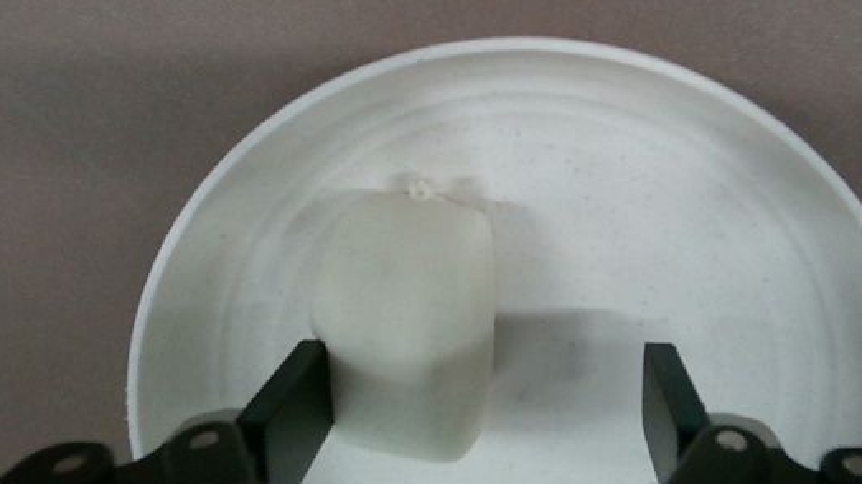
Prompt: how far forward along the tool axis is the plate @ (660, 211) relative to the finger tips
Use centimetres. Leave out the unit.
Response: 0.6

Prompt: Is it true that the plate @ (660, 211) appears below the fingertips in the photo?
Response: No

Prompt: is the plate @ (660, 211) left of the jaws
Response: No

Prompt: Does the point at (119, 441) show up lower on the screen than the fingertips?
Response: Yes

